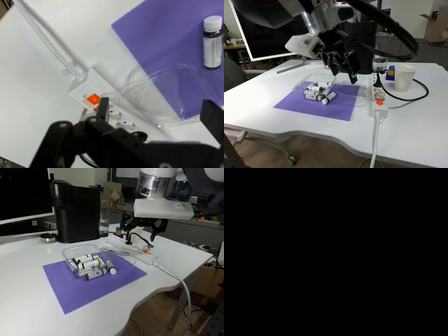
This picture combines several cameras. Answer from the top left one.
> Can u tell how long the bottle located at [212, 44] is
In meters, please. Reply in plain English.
At its longest, the bottle located at [212, 44] measures roughly 0.086 m.
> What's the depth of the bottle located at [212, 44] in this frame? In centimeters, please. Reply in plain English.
The bottle located at [212, 44] has a depth from the camera of 25.0 cm.
